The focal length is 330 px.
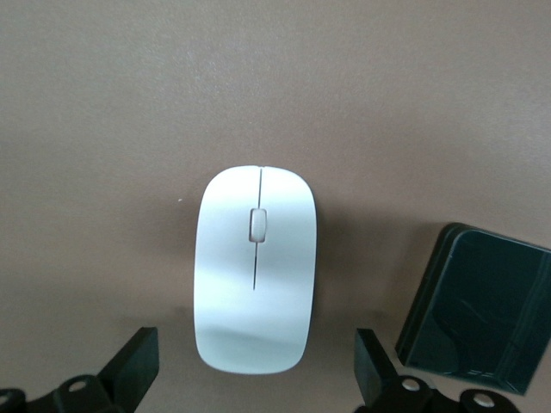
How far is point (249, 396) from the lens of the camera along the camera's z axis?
199 mm

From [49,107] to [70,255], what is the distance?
75mm

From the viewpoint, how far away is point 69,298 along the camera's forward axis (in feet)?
0.60

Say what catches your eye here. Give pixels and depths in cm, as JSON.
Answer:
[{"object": "phone", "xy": [471, 309], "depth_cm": 17.4}, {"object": "mouse", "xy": [256, 268], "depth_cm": 15.9}]

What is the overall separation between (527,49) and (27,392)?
32.8 centimetres

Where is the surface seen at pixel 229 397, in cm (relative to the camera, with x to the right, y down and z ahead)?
(-2.9, 11.2, 19.8)

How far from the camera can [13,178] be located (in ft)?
0.55

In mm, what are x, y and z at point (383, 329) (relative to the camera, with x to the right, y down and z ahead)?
(61, 69, 191)

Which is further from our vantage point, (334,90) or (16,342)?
(16,342)

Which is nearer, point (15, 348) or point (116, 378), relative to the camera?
point (116, 378)

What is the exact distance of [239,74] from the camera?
0.529 ft

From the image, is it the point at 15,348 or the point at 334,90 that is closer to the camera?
the point at 334,90

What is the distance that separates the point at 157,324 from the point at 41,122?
121mm

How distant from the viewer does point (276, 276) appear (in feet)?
0.53

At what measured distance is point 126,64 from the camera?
158mm

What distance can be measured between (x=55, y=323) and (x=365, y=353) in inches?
6.59

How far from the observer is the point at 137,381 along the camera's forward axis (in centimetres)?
12.9

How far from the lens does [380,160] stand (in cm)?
17.2
